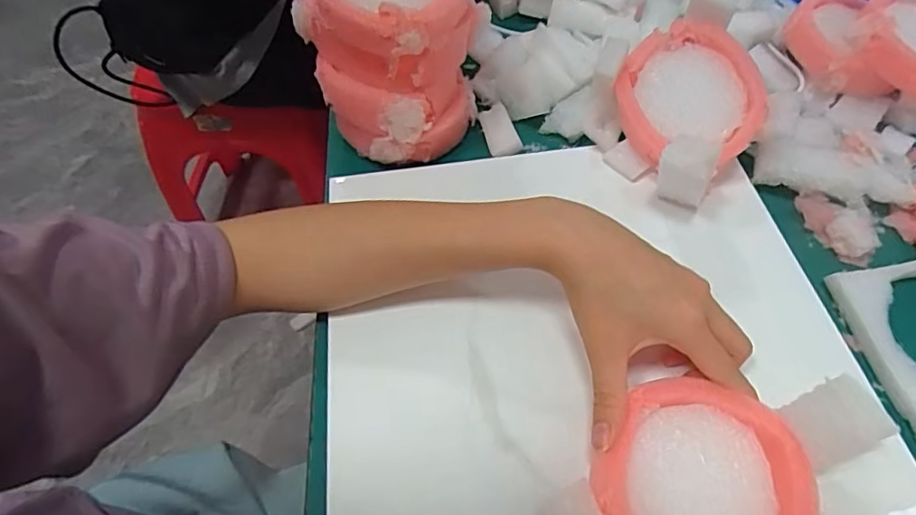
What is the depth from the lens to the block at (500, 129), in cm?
43.3
